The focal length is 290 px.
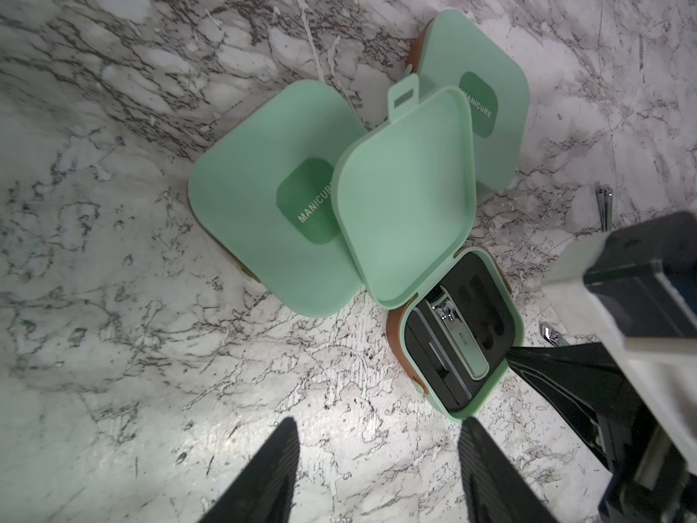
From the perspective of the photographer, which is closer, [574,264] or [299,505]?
[574,264]

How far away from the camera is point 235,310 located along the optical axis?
178 mm

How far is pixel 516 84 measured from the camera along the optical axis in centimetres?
22.9

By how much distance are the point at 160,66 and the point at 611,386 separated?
278mm

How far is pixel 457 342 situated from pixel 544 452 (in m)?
0.177

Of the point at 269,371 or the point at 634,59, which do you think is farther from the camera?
the point at 634,59

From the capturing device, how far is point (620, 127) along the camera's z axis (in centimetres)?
33.2

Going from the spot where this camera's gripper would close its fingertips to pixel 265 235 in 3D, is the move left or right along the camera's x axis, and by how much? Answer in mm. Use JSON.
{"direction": "left", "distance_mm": 51}

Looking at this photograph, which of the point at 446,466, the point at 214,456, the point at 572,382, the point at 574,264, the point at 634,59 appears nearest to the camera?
the point at 574,264

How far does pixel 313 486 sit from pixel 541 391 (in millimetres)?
159

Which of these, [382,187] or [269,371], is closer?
[382,187]

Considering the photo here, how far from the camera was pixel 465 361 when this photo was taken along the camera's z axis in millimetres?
223

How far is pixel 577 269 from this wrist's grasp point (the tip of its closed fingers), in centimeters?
9.0

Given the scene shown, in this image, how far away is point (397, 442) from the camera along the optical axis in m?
0.217

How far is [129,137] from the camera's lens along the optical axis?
0.529ft

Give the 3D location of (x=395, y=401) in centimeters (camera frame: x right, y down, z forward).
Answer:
(3.6, 9.9, 21.6)

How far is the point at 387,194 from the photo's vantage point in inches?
6.32

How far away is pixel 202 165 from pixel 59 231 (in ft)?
0.241

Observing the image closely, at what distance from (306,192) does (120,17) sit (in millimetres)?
123

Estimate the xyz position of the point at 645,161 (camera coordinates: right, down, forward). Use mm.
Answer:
(392, -125, 355)

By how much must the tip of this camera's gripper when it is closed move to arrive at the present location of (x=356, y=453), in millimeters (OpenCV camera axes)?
(-2, 75, 110)

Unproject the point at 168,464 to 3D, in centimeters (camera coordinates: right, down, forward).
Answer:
(-9.7, 10.3, 16.5)

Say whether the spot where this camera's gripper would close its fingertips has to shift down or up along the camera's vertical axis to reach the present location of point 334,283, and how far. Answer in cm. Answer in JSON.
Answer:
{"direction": "up", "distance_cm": 4.0}

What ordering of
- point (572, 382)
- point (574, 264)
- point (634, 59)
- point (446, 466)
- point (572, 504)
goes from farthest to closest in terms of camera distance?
point (634, 59) → point (572, 504) → point (446, 466) → point (572, 382) → point (574, 264)

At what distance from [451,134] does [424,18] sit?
0.395ft

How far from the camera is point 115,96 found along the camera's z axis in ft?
0.523

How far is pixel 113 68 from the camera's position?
159 millimetres
